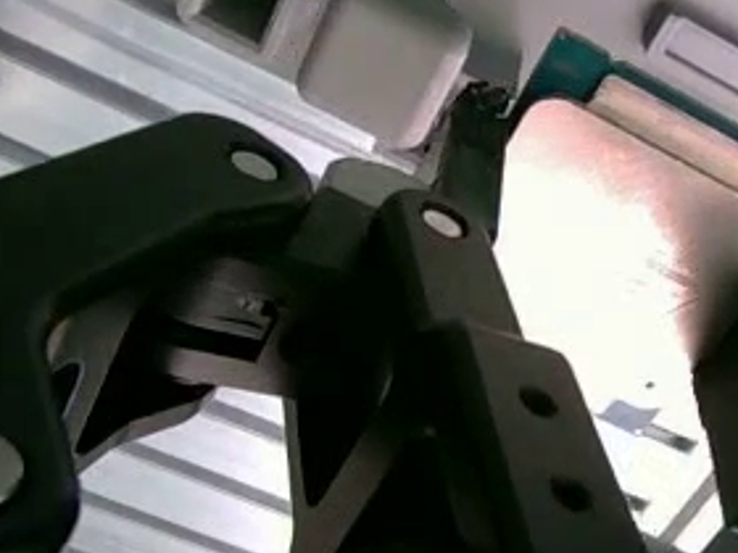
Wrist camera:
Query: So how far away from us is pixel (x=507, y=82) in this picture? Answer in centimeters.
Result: 35.2 centimeters
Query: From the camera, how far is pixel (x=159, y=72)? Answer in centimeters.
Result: 38.9 centimeters
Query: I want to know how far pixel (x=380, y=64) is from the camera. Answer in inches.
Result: 8.6 inches
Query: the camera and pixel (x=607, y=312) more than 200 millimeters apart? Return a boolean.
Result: false
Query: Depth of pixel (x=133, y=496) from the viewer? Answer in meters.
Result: 0.502 meters
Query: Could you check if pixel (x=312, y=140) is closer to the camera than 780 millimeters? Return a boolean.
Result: true
